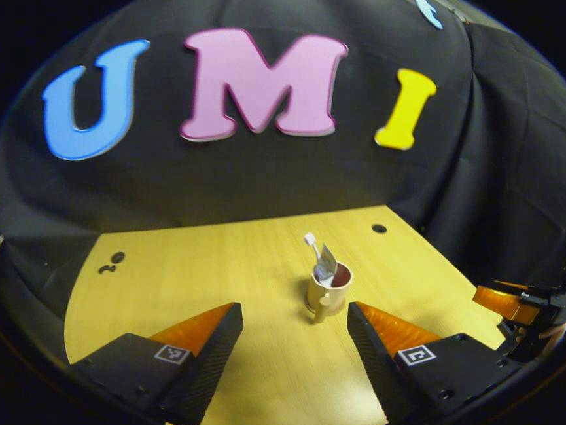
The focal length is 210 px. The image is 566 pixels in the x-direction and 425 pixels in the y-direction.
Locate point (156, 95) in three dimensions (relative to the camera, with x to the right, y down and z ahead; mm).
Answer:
(-275, -279, 317)

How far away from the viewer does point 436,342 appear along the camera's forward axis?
0.061m

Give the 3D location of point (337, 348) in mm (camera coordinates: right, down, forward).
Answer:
(97, 292, 307)

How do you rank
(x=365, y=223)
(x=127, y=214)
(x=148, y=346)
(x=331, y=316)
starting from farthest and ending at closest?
(x=365, y=223) → (x=127, y=214) → (x=331, y=316) → (x=148, y=346)

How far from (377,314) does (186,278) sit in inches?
18.02

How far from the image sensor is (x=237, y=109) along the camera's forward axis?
0.400 meters

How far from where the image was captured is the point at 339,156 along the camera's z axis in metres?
0.553

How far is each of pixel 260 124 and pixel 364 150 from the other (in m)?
0.312

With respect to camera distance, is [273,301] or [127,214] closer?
[273,301]

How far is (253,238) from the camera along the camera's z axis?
1.963 feet

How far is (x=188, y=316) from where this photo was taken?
13.99 inches

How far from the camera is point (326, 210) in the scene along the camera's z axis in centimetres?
69.7

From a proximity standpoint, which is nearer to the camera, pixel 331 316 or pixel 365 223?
pixel 331 316

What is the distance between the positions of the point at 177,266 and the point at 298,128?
1.621 ft

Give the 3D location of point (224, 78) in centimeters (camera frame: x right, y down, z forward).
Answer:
(-12.8, -31.5, 33.8)

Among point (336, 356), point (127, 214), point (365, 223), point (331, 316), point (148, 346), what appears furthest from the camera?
point (365, 223)

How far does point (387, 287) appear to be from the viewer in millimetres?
437

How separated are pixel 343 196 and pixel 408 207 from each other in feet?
1.173

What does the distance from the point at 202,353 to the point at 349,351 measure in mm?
351

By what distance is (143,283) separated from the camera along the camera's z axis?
0.408 m

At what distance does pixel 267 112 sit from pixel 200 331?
1.519 ft

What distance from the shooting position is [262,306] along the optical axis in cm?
39.9

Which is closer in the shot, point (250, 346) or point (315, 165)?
point (250, 346)
